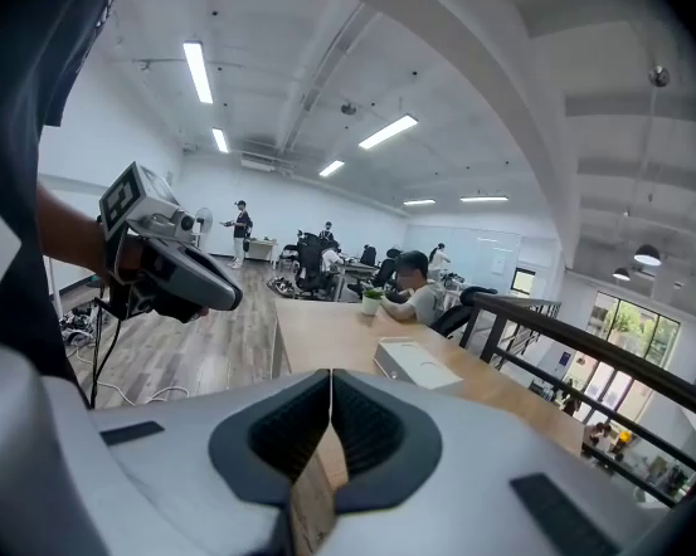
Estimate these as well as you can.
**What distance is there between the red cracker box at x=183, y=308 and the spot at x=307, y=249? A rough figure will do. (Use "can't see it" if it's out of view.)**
can't see it

**How far off is the seated person at x=417, y=284 from whoever took this picture? A rough figure will do. (Use "can't see it" if it's out of view.)**
1.3 metres

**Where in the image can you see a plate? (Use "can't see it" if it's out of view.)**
can't see it

**box visible?**
yes

